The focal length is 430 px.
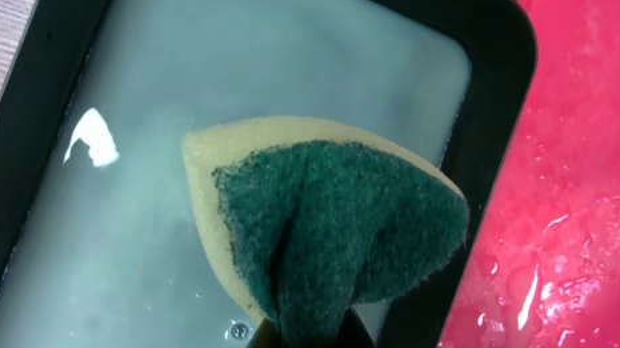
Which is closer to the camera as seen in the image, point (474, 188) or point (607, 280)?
point (474, 188)

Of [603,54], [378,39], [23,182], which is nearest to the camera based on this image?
[23,182]

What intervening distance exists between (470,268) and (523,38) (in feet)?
0.378

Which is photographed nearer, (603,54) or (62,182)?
(62,182)

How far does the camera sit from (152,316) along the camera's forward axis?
0.650 feet

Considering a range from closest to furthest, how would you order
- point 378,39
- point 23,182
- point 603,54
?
point 23,182 → point 378,39 → point 603,54

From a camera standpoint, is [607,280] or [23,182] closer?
[23,182]

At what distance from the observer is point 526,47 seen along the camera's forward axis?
7.29 inches

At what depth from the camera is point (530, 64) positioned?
18.5 centimetres

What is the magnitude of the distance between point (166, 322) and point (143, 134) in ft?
0.284

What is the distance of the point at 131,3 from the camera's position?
0.191 metres

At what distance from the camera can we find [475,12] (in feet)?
0.631

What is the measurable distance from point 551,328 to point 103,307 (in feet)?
0.753

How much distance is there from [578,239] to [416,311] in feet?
0.356

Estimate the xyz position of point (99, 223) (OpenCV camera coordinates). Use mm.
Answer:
(-94, 22, 192)

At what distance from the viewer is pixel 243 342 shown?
20.6cm

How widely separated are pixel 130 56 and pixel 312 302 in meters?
0.160

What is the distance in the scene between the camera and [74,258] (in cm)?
19.1

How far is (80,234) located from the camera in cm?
19.1

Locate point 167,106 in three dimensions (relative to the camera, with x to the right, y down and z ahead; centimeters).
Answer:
(-6.5, -3.1, 19.6)

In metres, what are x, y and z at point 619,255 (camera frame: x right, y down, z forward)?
(0.174, 0.046, 0.240)

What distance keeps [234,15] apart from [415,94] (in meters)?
0.095

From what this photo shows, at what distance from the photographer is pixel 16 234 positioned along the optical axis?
18.3 centimetres
